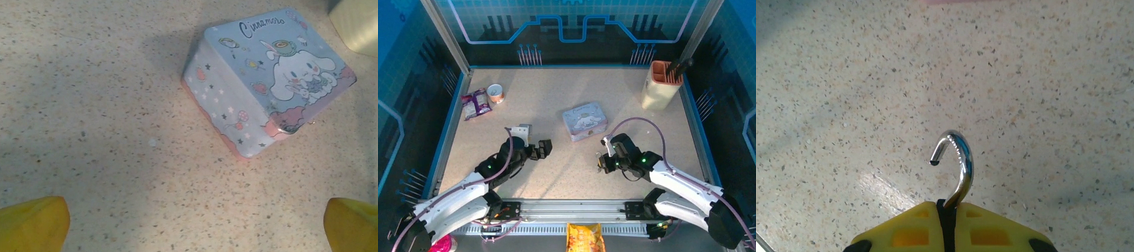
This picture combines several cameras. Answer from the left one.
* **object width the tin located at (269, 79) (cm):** 12.6
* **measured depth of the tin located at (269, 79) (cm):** 24.9
